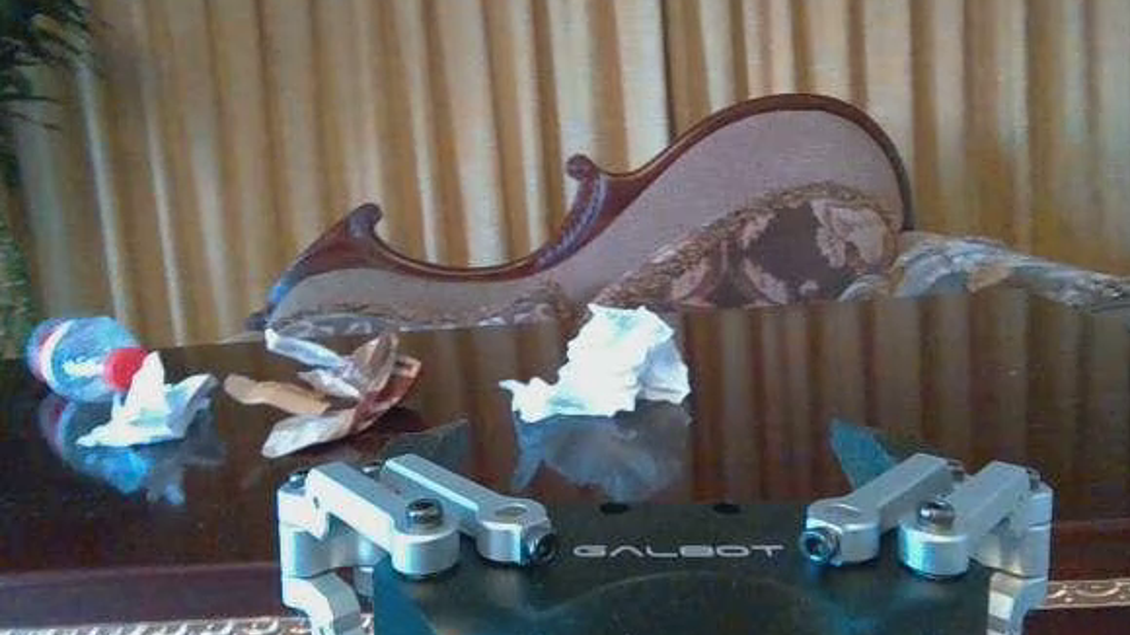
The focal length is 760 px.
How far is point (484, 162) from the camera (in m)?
2.437
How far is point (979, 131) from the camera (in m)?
2.413
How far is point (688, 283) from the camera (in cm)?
165.2
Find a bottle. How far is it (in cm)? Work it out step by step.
Pixel: (88, 357)
Endpoints: (62, 393), (103, 316)
Size in the image = sqrt((103 - 62)^2 + (393 - 316)^2) = 87 px
Real size: about 6.4 cm
Distance = focal length * real size / size in the image = 760 * 6.4 / 87 = 55.9 cm
